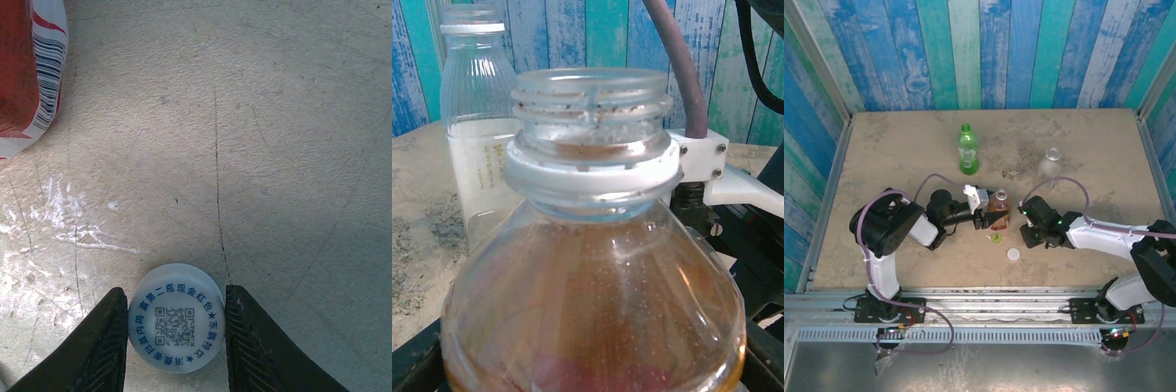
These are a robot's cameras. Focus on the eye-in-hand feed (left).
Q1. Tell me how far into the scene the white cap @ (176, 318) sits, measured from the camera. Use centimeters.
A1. Roughly 9.1 cm.

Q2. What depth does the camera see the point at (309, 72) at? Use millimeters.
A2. Roughly 106 mm from the viewpoint.

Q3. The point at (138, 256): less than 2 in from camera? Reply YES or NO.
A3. NO

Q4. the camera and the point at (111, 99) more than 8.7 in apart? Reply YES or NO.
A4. NO

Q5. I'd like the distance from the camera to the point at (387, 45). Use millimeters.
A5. 107 mm or so.

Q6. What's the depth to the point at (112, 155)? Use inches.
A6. I'd estimate 4.1 in.

